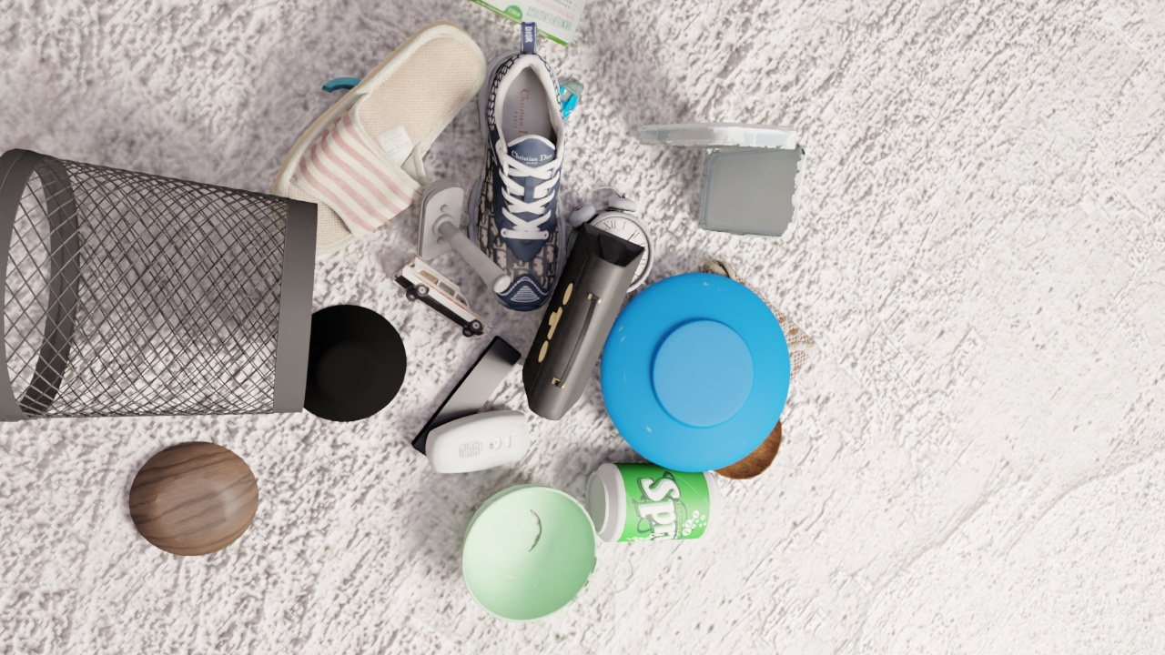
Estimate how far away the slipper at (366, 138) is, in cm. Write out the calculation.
Edges: (279, 196), (464, 31)
Real size across the line of sight: about 23.6 cm
Size in the image = sqrt((464 - 279)^2 + (196 - 31)^2) = 248 px
Focal length: about 840 px
Depth = focal length * real size / size in the image = 840 * 23.6 / 248 = 79.9 cm
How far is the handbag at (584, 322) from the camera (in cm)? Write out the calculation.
Edges: (613, 234), (539, 416)
Real size across the line of sight: about 19.1 cm
Size in the image = sqrt((613 - 539)^2 + (416 - 234)^2) = 196 px
Depth = focal length * real size / size in the image = 840 * 19.1 / 196 = 81.9 cm
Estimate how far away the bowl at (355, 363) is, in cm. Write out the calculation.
Edges: (349, 304), (349, 421)
Real size across the line of sight: about 11.9 cm
Size in the image = 421 - 304 = 117 px
Depth = focal length * real size / size in the image = 840 * 11.9 / 117 = 85.4 cm
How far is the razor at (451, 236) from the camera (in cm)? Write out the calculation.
Edges: (439, 181), (498, 293)
Real size across the line of sight: about 12.5 cm
Size in the image = sqrt((498 - 439)^2 + (293 - 181)^2) = 127 px
Depth = focal length * real size / size in the image = 840 * 12.5 / 127 = 82.7 cm
